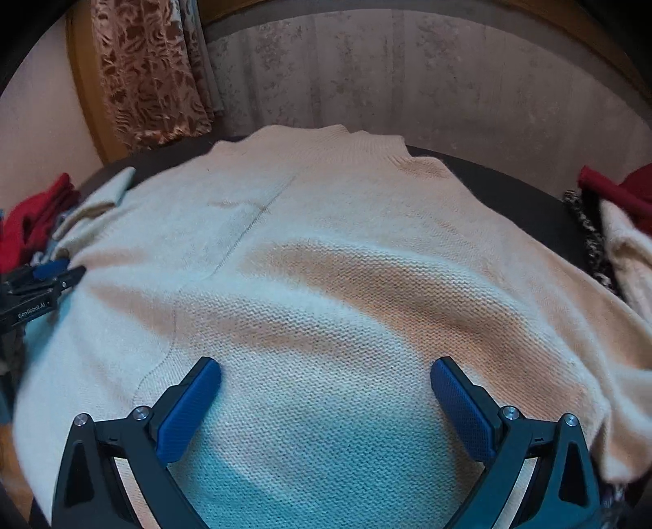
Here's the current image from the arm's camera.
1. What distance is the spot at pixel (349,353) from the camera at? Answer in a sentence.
The depth of the spot at pixel (349,353) is 10.8cm.
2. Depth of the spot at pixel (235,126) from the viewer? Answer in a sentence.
From the lens, the spot at pixel (235,126) is about 59.2cm away.
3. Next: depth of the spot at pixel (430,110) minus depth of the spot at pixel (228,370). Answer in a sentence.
The distance from the camera to the spot at pixel (430,110) exceeds that to the spot at pixel (228,370) by 27.9cm.
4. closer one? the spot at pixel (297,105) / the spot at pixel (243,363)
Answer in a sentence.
From the camera's viewpoint, the closer of the spot at pixel (297,105) and the spot at pixel (243,363) is the spot at pixel (243,363).
